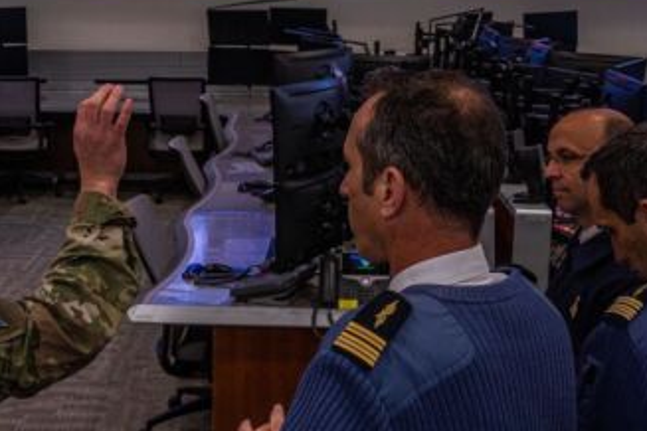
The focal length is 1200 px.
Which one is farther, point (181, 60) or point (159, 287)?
point (181, 60)

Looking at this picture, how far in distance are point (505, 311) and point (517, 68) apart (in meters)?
3.91

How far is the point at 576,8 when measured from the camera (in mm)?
9311

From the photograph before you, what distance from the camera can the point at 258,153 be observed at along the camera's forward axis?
624cm

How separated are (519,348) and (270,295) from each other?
2190 millimetres

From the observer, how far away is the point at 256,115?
25.8 ft

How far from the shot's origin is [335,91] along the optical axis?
3.50 metres

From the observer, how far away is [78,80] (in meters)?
9.41

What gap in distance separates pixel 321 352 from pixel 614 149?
0.94 metres

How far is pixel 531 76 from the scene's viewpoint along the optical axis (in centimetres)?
502

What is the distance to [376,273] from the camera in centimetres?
381

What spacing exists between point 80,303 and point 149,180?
302 inches

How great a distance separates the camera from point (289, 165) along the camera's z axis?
127 inches

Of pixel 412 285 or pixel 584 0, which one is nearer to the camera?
pixel 412 285

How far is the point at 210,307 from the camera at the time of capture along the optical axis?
3.41 m

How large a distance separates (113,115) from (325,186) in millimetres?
1573

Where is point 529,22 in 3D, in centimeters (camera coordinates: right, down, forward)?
(141, -133, 837)

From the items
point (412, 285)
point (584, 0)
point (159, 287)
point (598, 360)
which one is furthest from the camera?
point (584, 0)

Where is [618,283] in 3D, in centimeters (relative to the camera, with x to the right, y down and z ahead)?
(58, 13, 244)

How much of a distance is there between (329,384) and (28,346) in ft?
1.58

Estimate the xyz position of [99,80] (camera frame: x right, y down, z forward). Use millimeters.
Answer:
(-1787, -1082, 9474)

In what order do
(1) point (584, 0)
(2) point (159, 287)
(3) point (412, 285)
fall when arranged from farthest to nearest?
1. (1) point (584, 0)
2. (2) point (159, 287)
3. (3) point (412, 285)

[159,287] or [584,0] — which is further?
[584,0]
